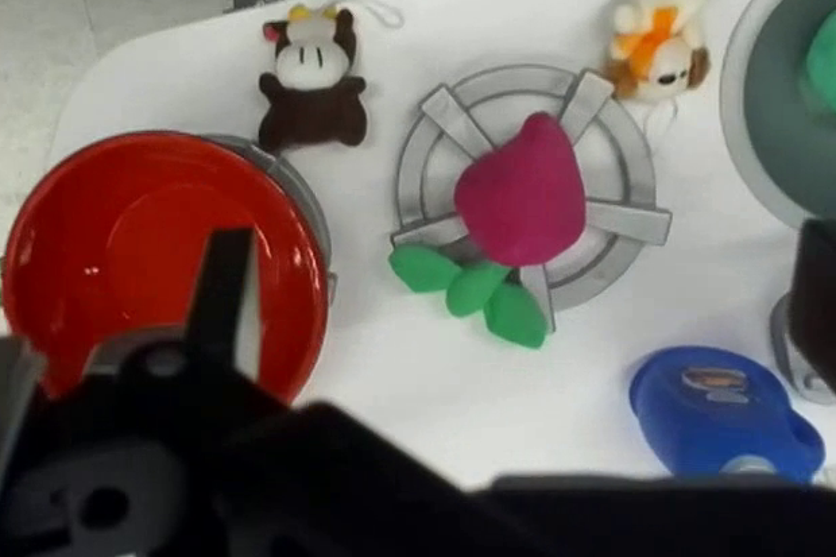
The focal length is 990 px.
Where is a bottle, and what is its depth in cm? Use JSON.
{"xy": [708, 409], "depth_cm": 45.6}
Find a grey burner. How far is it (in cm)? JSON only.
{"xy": [630, 220], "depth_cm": 50.1}
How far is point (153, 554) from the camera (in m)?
0.114
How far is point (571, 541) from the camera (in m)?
0.081
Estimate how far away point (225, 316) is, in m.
0.127
